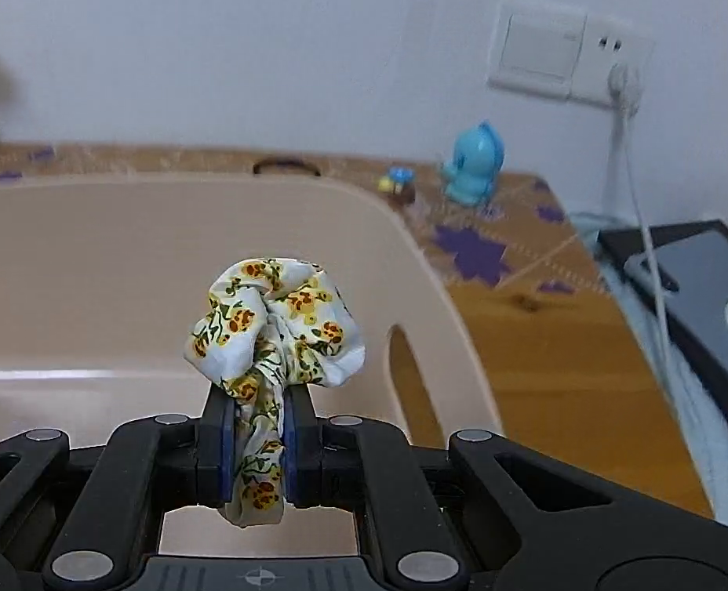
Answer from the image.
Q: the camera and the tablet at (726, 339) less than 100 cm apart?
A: Yes
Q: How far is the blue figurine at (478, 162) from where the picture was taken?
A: 48.4 cm
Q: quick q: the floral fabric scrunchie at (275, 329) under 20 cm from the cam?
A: Yes
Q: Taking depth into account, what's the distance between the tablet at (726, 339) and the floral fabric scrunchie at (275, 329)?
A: 48.9 cm
